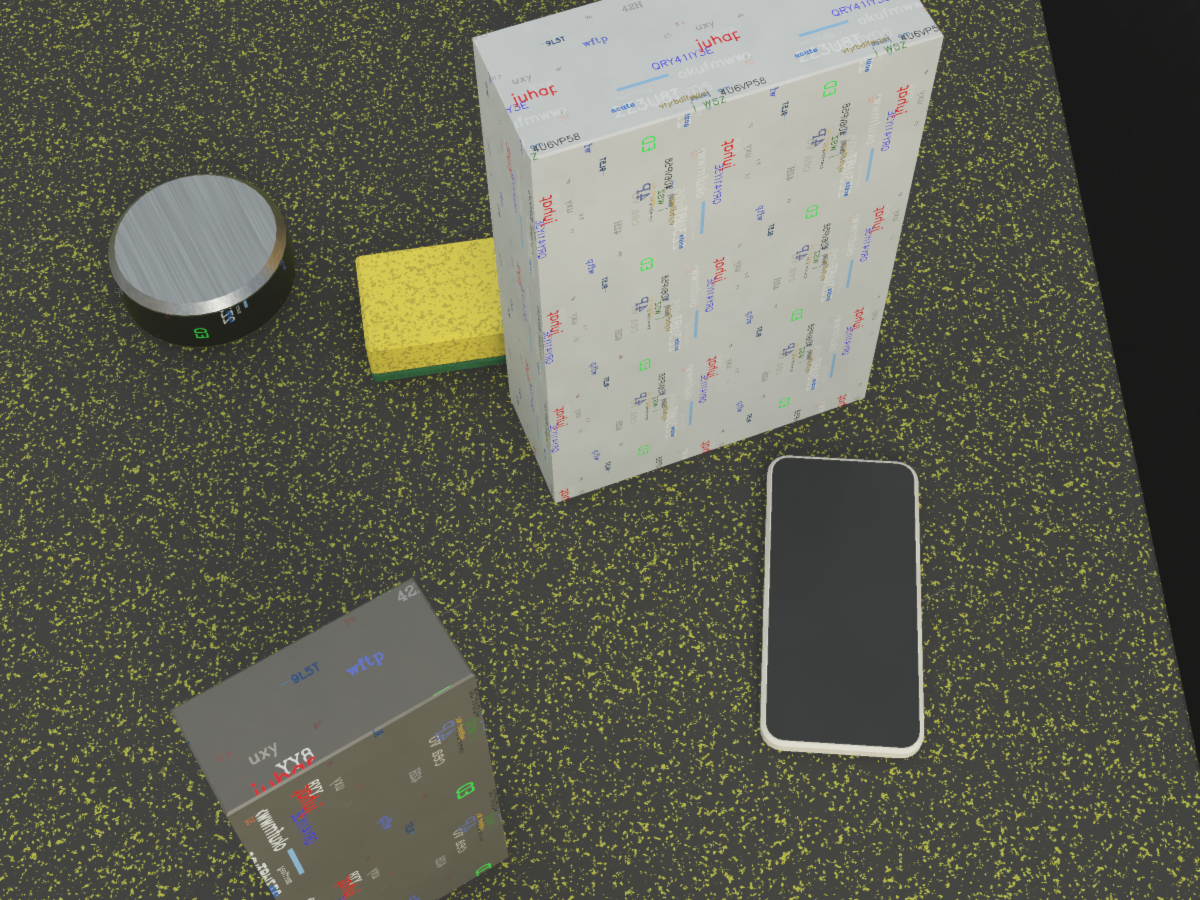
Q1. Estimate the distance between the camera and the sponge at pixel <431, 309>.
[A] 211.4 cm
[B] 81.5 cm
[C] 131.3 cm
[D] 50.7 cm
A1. [B]

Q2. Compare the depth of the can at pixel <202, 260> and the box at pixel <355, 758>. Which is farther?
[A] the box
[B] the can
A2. [B]

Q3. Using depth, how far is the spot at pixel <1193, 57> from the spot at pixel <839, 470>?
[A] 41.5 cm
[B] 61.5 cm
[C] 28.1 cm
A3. [B]

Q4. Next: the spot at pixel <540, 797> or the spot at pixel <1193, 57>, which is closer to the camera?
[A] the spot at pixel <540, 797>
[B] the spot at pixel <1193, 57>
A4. [A]

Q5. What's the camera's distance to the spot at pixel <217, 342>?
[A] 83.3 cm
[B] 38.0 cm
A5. [A]

